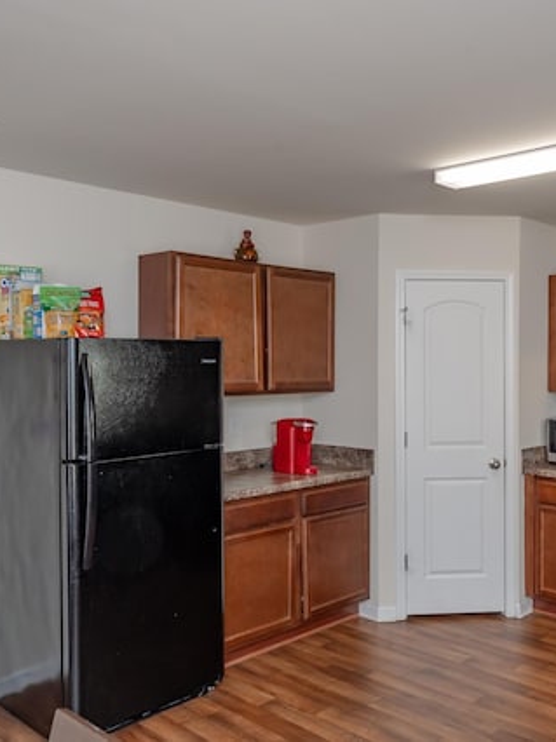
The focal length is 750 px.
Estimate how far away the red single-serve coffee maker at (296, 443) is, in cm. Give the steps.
Endpoints: (294, 418), (294, 475)
Real size ≈ 33.2 cm
Size in pixels = 475 - 418 = 57 px
Distance = focal length × real size / size in pixels = 750 × 33.2 / 57 = 436.8 cm
